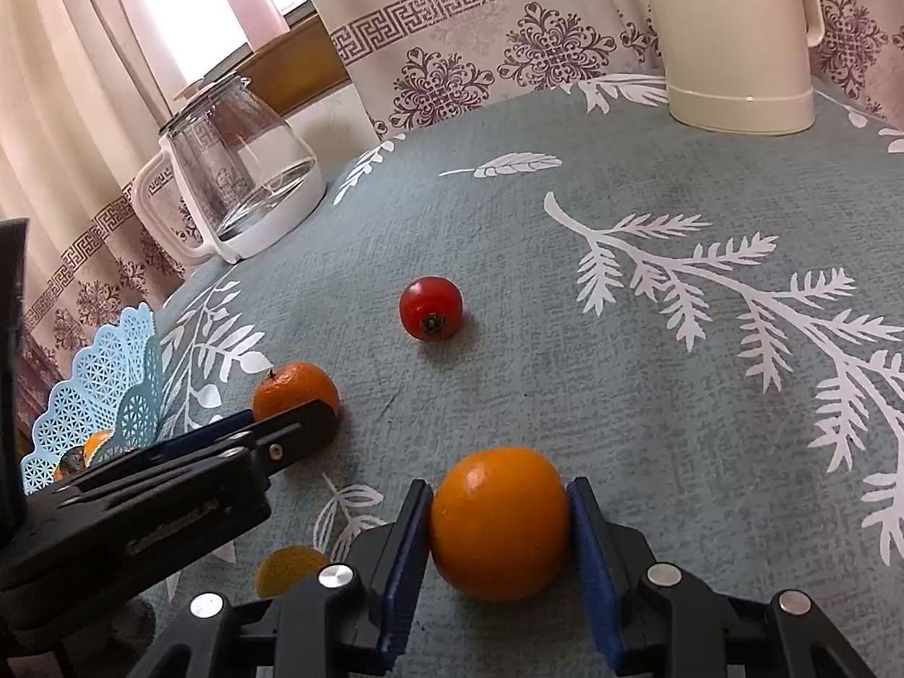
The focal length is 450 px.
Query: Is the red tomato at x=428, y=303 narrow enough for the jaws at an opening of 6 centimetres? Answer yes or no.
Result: Yes
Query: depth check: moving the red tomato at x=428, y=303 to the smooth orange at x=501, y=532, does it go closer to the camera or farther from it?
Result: Closer
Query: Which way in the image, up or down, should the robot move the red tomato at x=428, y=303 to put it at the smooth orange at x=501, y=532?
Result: Down
